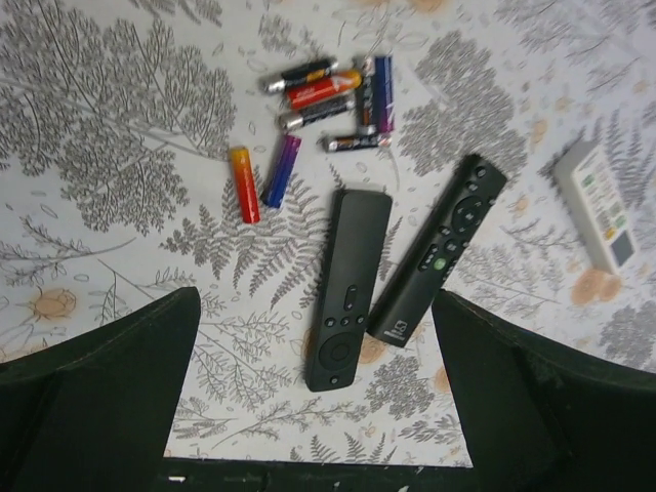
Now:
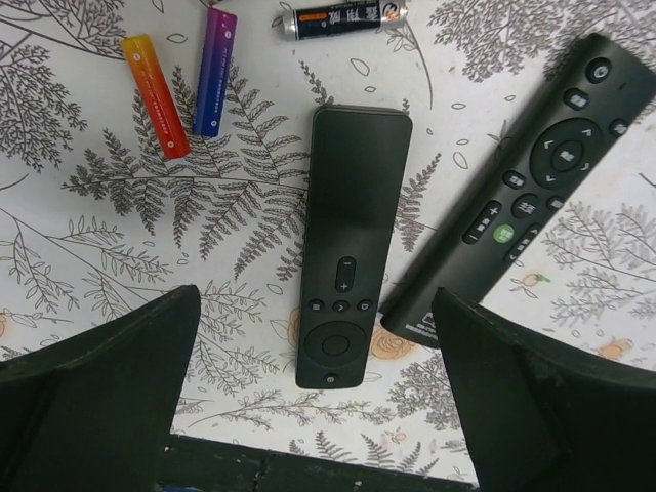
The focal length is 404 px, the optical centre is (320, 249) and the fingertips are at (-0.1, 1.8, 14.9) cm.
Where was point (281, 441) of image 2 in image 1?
[284, 450]
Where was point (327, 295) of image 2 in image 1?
[337, 314]
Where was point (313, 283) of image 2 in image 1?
[329, 306]
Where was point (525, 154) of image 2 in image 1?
[449, 216]
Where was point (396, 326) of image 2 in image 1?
[377, 333]
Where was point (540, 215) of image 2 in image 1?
[458, 251]
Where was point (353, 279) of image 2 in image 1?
[355, 300]
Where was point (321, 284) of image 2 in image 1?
[335, 306]
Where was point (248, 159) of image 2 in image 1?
[291, 223]
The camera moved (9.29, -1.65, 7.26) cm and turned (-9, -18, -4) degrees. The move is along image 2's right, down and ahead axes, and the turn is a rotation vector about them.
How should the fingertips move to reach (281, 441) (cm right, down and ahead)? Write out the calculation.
Match in image 1: (284, 450)
Lens distortion: small
Without the rotation = (284, 450) rotated by (9, 18, 4) degrees = (400, 380)
Disparity in x = 400 - 281 = 119 px
Pixels from centre = 400 - 320 = 80 px
Depth = (focal length * move right - pixels from centre * move ahead) / disparity = (404 * 9.29 - 80 * 7.26) / 119 = (3753.16 - 580.8) / 119 = 3172.36 / 119 = 26.7 cm
Right of the camera = (x - centre x) * depth / focal length = (281 - 320) * 26.7 / 404 = -2.6 cm
Down from the camera = (y - centre y) * depth / focal length = (441 - 249) * 26.7 / 404 = 12.7 cm
Offset = (right, down, depth) - fingertips = (-2.6, 12.7, 26.7) - (-0.1, 1.8, 14.9) = (-2.5, 10.9, 11.8) cm
Between the fingers? no
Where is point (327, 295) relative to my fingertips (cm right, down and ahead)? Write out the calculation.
Match in image 1: (337, 314)
Lens distortion: small
Without the rotation = (337, 314) rotated by (9, 18, 4) degrees = (467, 257)
Disparity in x = 467 - 327 = 140 px
Pixels from centre = 467 - 320 = 147 px
Depth = (focal length * move right - pixels from centre * move ahead) / disparity = (404 * 9.29 - 147 * 7.26) / 140 = (3753.16 - 1067.22) / 140 = 2685.94 / 140 = 19.2 cm
Right of the camera = (x - centre x) * depth / focal length = (327 - 320) * 19.2 / 404 = 0.3 cm
Down from the camera = (y - centre y) * depth / focal length = (295 - 249) * 19.2 / 404 = 2.2 cm
Offset = (right, down, depth) - fingertips = (0.3, 2.2, 19.2) - (-0.1, 1.8, 14.9) = (0.4, 0.4, 4.3) cm
Between the fingers? no
